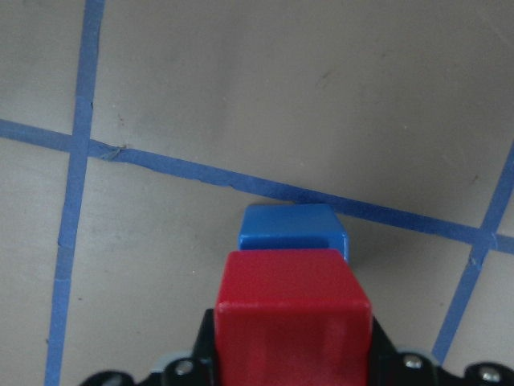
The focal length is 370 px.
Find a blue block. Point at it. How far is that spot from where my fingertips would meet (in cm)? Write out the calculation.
Where the fingertips would meet: pixel (286, 327), depth: about 16.0 cm
Blue block: pixel (293, 229), depth: about 17.1 cm
Forward = object depth - fingertip depth = 17.1 - 16.0 = 1.1 cm
Right of the fingertips: about 0.4 cm
Down from the fingertips: about -4.1 cm
Distance = sqrt(forward^2 + right^2 + down^2) = sqrt(1.1^2 + 0.4^2 + (-4.1)^2) = 4.3 cm
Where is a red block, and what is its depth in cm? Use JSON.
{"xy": [293, 314], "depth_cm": 11.8}
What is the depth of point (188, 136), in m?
0.205
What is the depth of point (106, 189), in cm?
21.3
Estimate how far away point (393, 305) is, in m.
0.226
